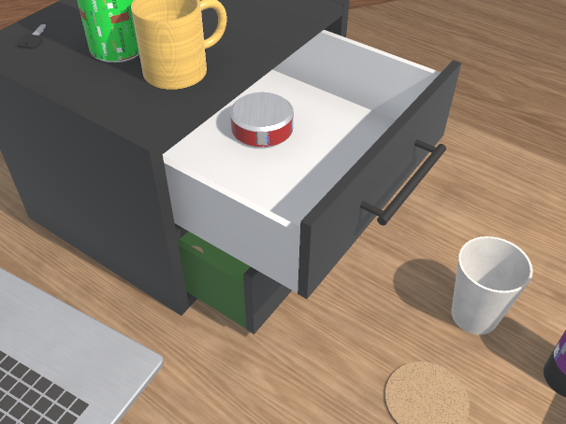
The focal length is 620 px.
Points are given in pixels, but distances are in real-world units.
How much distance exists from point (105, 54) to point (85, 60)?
1.23 inches

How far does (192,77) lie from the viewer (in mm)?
691

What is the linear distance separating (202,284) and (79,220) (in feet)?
0.640

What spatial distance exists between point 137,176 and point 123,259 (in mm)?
197

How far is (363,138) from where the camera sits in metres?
0.843

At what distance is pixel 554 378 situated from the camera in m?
0.746

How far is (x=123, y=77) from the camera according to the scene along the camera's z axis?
70.8 cm

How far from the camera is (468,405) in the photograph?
0.737m

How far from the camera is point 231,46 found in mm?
755

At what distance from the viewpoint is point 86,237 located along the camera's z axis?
33.78 inches

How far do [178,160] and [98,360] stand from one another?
0.888ft

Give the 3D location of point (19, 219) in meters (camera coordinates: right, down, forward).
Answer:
(-0.400, 0.012, 0.945)

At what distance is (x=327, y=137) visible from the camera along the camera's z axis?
84.4 cm

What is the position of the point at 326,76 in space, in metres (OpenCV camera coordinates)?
(0.064, -0.197, 0.899)

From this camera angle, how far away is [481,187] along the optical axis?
1.003 m

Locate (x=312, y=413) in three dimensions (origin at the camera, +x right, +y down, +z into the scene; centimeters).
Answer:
(3.5, 23.8, 73.3)
